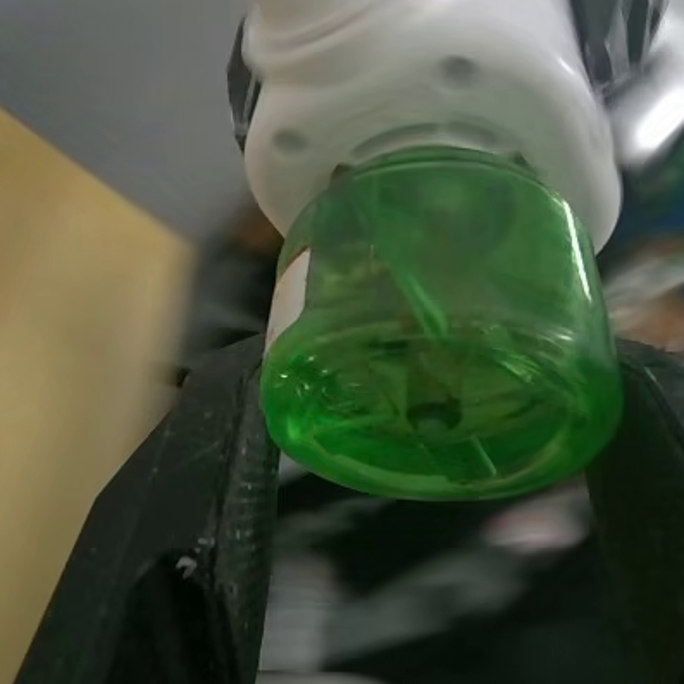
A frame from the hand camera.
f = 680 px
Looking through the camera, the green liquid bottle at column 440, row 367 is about 6.8 cm away.
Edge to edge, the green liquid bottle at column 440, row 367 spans 3.7 cm.
